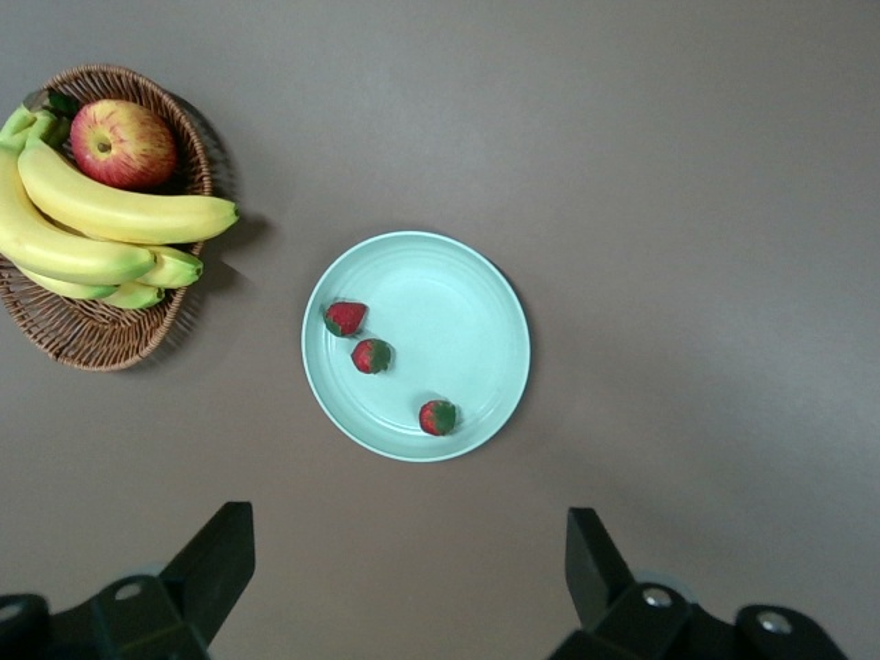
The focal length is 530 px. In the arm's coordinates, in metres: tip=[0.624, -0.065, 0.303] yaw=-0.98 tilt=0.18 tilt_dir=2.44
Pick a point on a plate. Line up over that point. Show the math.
Plate: pixel (475, 290)
Spot straight below the gripper: (495, 359)
Gap right in the picture ~ -0.017 m
Gap up in the picture ~ 0.059 m
Picture right, in the arm's axes = (cos(yaw), sin(yaw)) = (cos(-0.98), sin(-0.98)) = (0.557, -0.830)
Picture up, in the arm's axes = (-sin(yaw), cos(yaw)) = (0.830, 0.557)
Move = gap right * picture right + gap up * picture up = -0.017 * (0.557, -0.830) + 0.059 * (0.830, 0.557) = (0.040, 0.047) m
New position = tip + move = (0.624, -0.065) + (0.040, 0.047) = (0.664, -0.018) m
Length of the move = sqrt(0.040**2 + 0.047**2) = 0.062 m
Lined up already (within 0.02 m)? 0.062 >= 0.02, so no
